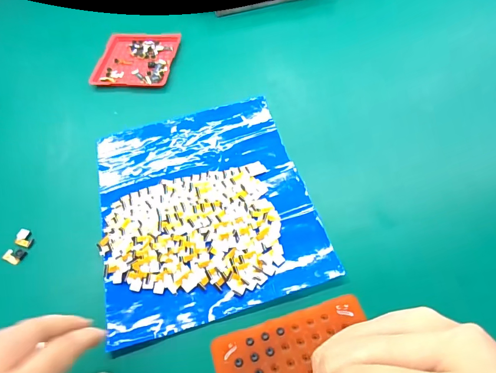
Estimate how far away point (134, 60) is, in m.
0.473
